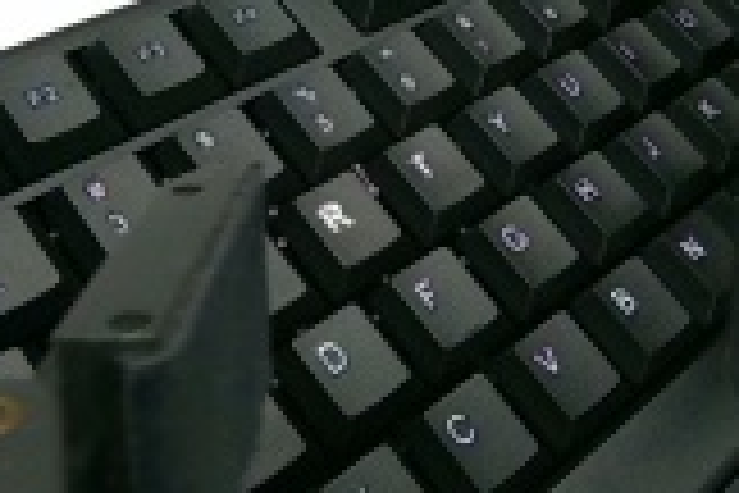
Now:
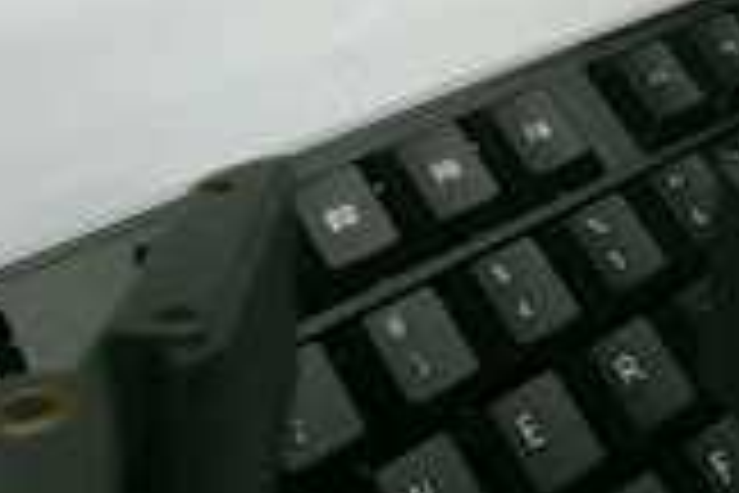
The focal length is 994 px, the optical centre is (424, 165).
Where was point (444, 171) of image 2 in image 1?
[149, 53]
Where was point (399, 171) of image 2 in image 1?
[106, 57]
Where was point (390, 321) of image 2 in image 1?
[89, 185]
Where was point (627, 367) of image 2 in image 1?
[332, 214]
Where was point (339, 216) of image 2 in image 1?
[41, 96]
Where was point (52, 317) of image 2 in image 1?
out of view
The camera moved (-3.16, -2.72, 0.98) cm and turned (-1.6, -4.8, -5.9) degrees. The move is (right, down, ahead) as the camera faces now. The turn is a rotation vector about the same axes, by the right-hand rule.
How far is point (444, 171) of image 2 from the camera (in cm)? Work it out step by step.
In image 1: (149, 53)
Lens distortion: small
Without the rotation = (149, 53) rotated by (1.6, 4.8, 5.9) degrees = (250, 4)
Shift in x = 250 - 444 = -194 px
Pixels from centre = 250 - 424 = -174 px
Depth = (focal length * move right - pixels from centre * move ahead) / shift = (994 * (-3.16) - (-174) * 0.98) / (-194) = (-3141.04 - (-170.52)) / (-194) = -2970.52 / (-194) = 15.3 cm
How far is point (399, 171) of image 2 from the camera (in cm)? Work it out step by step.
In image 1: (106, 57)
Lens distortion: small
Without the rotation = (106, 57) rotated by (1.6, 4.8, 5.9) degrees = (208, 4)
Shift in x = 208 - 399 = -191 px
Pixels from centre = 208 - 424 = -216 px
Depth = (focal length * move right - pixels from centre * move ahead) / shift = (994 * (-3.16) - (-216) * 0.98) / (-191) = (-3141.04 - (-211.68)) / (-191) = -2929.36 / (-191) = 15.3 cm
